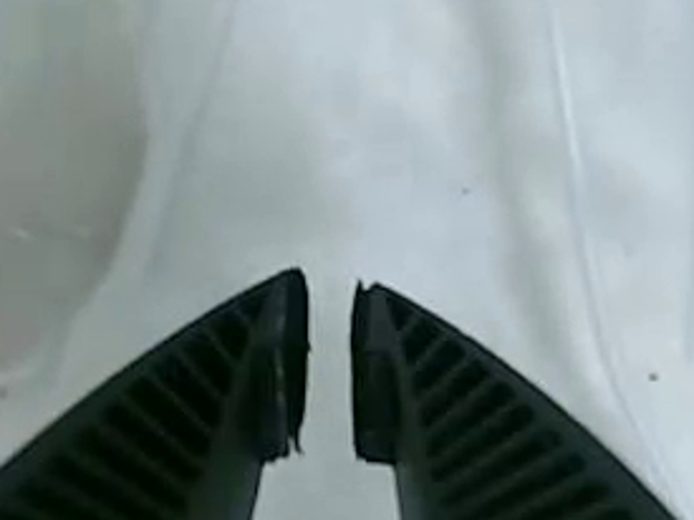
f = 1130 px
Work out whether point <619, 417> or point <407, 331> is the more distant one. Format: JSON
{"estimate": "point <619, 417>"}

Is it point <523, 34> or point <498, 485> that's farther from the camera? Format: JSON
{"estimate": "point <523, 34>"}

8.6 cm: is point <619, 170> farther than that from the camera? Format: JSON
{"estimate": true}

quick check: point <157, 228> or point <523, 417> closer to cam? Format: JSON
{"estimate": "point <523, 417>"}

